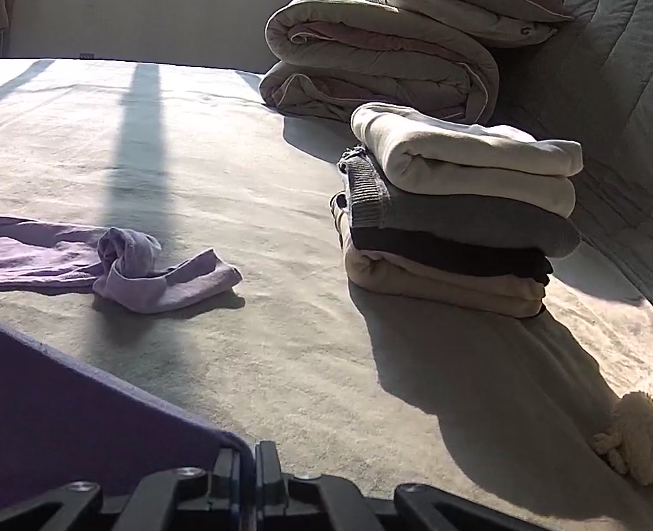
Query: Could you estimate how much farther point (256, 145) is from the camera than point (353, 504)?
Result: Around 0.652 metres
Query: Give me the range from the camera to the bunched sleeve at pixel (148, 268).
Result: Around 0.329 metres
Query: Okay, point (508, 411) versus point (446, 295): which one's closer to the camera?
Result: Point (508, 411)
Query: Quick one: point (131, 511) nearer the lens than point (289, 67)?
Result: Yes
